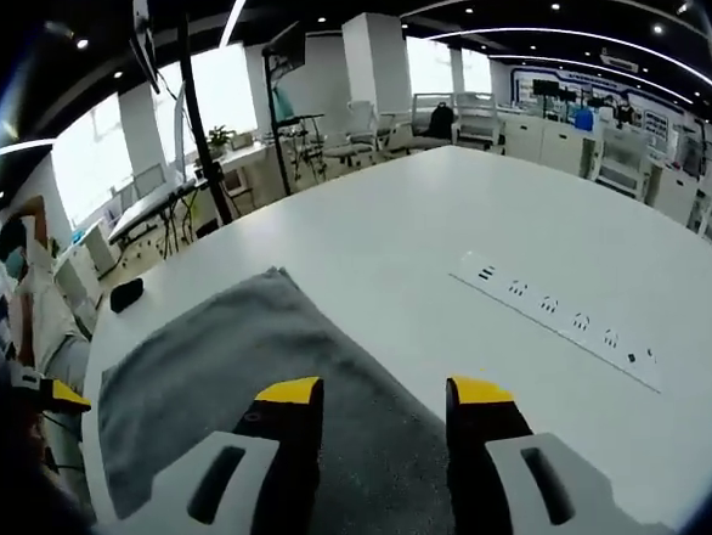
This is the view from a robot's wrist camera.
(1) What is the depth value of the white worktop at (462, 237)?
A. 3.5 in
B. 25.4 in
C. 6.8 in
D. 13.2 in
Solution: D
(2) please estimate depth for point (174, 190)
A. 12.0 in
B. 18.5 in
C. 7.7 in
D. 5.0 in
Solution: B
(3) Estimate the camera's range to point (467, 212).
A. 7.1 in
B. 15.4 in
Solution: B
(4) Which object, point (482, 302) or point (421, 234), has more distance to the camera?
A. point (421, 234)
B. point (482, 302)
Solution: A
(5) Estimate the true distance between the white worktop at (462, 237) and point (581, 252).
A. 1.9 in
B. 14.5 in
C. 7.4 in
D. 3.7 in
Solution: C
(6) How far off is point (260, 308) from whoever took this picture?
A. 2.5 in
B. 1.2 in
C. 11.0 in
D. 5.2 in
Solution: C
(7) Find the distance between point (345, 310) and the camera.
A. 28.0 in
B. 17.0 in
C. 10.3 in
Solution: C
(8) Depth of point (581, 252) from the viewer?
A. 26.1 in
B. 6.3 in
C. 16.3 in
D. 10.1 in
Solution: D
